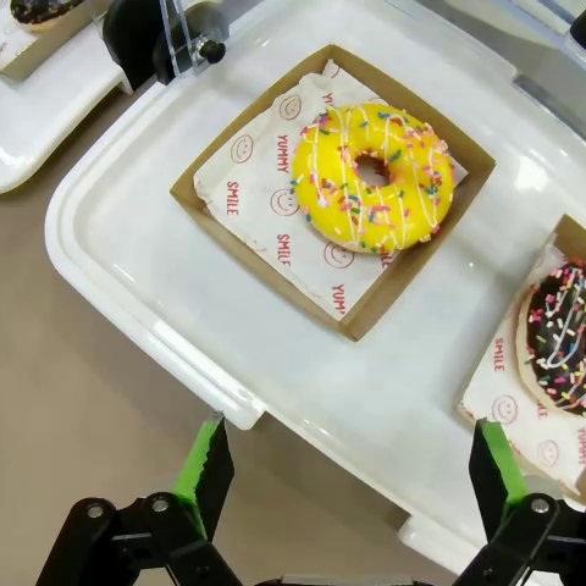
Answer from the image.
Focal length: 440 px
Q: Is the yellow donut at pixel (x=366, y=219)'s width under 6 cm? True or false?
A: false
